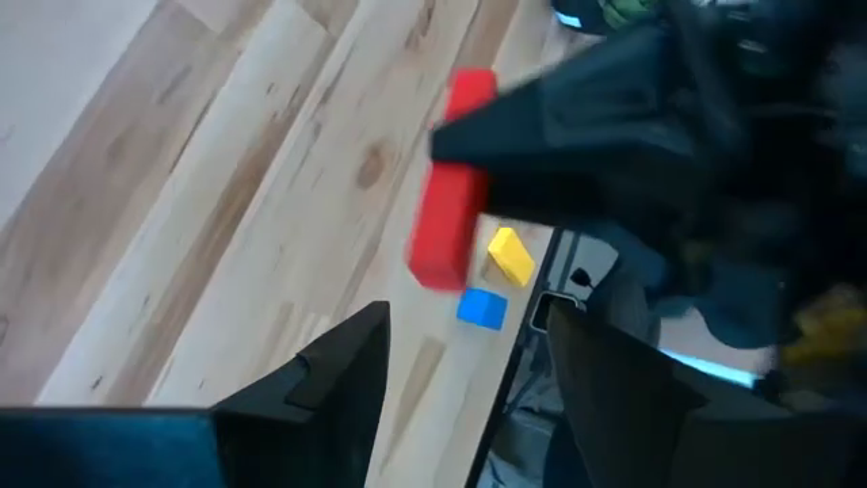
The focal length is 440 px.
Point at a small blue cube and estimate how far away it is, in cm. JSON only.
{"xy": [482, 311], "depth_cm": 38.8}
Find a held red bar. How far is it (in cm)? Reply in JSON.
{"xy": [450, 204], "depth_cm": 14.1}
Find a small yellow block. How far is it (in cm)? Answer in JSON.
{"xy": [511, 255], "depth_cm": 43.2}
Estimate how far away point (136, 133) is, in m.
0.220
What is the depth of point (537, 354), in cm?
47.2
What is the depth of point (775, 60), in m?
0.103
